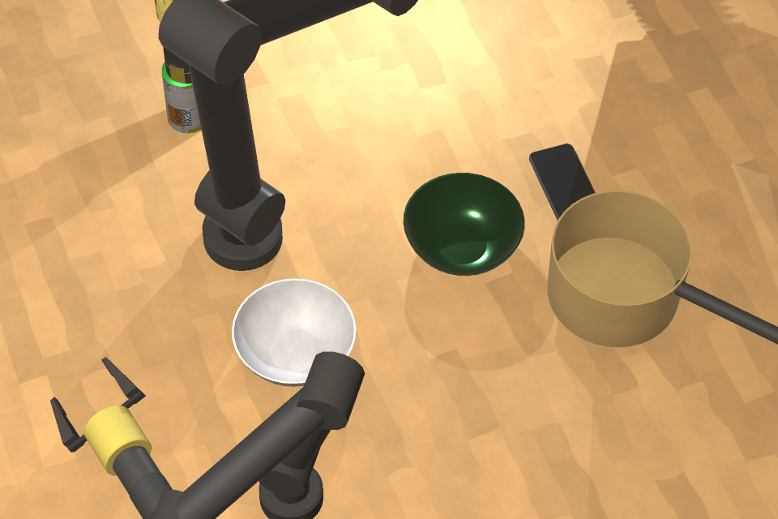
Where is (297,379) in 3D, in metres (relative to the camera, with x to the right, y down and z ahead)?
(-0.129, 0.171, 2.759)

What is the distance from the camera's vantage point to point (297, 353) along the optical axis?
2.792 metres

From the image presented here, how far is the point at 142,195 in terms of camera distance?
295.1 cm

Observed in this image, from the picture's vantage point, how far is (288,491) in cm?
256.7

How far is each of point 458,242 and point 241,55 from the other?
565mm

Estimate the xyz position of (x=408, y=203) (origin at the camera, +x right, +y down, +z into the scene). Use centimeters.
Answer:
(2.9, -8.2, 287.2)

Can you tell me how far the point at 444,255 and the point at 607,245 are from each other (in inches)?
9.64

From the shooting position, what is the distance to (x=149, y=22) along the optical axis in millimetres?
3146

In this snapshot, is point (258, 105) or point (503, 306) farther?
point (258, 105)

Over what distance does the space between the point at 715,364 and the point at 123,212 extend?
907 millimetres

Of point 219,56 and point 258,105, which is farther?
point 258,105

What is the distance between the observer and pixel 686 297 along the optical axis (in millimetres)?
2729

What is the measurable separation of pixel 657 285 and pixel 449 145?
398 mm

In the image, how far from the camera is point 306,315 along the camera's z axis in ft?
9.243

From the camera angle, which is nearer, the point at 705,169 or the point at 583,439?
the point at 583,439

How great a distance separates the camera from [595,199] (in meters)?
2.829

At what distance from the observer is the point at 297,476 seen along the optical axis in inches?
99.74
